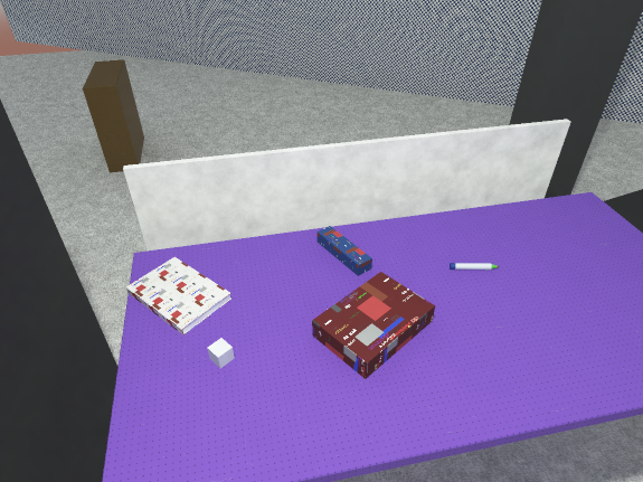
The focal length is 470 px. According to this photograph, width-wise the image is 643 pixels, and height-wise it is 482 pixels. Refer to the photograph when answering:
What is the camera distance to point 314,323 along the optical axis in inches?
38.25

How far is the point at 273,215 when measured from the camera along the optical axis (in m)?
1.482

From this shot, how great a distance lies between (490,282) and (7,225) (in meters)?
1.042

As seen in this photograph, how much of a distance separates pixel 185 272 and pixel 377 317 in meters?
0.478

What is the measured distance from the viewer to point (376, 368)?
36.67 inches

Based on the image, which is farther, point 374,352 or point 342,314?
point 342,314

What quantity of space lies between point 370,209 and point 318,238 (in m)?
0.365

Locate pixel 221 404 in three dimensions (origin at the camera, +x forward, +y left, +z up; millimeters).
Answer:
(874, 185, -305)

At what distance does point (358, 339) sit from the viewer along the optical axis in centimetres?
93.2

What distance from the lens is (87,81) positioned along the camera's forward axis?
253.5cm

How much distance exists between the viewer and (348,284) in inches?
44.42

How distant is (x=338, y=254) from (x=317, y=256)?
58mm

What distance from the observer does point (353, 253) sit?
45.83 inches

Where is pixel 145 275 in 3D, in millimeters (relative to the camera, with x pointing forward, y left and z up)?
(1124, 420, -83)

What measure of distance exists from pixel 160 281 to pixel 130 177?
36.4 centimetres

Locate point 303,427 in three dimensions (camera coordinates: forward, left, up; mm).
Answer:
(838, 32, -333)

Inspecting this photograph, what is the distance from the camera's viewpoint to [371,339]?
3.059 feet

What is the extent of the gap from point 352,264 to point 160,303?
1.494 feet

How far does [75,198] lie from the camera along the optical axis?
255.8 centimetres
